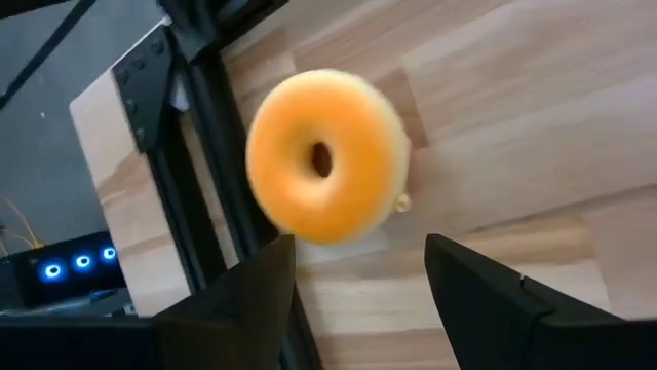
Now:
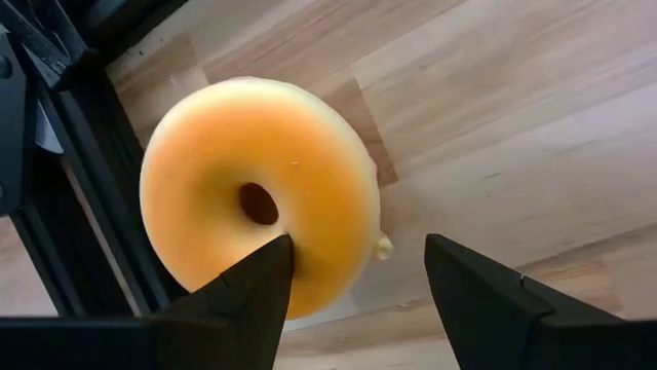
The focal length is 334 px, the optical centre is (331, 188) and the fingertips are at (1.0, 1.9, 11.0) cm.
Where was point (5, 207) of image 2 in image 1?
[145, 146]
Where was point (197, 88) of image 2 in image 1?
[286, 70]
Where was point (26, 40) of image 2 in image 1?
[179, 29]
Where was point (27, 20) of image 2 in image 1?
[181, 14]
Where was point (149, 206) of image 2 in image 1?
[253, 153]
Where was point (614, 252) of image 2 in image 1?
[594, 211]
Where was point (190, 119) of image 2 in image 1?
[285, 98]
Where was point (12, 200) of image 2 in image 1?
[150, 142]
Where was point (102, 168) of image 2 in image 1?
[213, 123]
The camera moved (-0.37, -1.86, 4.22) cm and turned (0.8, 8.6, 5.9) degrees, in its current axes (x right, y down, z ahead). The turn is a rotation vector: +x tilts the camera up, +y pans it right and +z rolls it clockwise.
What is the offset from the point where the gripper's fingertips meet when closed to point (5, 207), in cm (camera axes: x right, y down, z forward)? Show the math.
Match in image 1: (145, 146)
Lens distortion: small
Corrected for the turn = (145, 146) rotated by (-0.8, -8.6, -5.9) degrees = (70, 171)
Shift in x = 70 − 5 = 65 px
Pixels from centre = 70 − 331 = -261 px
Depth = (focal length × move right − pixels from centre × move ahead) ÷ shift = (334 × (-0.37) − (-261) × 4.22) ÷ 65 = (-123.58 − (-1101.42)) ÷ 65 = 977.84 ÷ 65 = 15.0 cm
Right of the camera ≈ -14.8 cm
Down from the camera ≈ 0.9 cm
From the fingertips = (right, down, depth) − fingertips = (-14.8, 0.9, 15.0) − (1.0, 1.9, 11.0) = (-15.8, -1.0, 4.0) cm
Between the fingers? no
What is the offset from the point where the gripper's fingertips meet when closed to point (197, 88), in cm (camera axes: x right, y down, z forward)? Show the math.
Match in image 1: (286, 70)
Lens distortion: small
Corrected for the turn = (286, 70) rotated by (-0.8, -8.6, -5.9) degrees = (222, 79)
Shift in x = 222 − 197 = 25 px
Pixels from centre = 222 − 331 = -109 px
Depth = (focal length × move right − pixels from centre × move ahead) ÷ shift = (334 × (-0.37) − (-109) × 4.22) ÷ 25 = (-123.58 − (-459.98)) ÷ 25 = 336.4 ÷ 25 = 13.5 cm
Right of the camera = (x − centre x) × depth ÷ focal length = (197 − 331) × 13.5 ÷ 334 = -5.4 cm
Down from the camera = (y − centre y) × depth ÷ focal length = (88 − 188) × 13.5 ÷ 334 = -4.0 cm
From the fingertips = (right, down, depth) − fingertips = (-5.4, -4.0, 13.5) − (1.0, 1.9, 11.0) = (-6.4, -5.9, 2.5) cm
Between the fingers? no
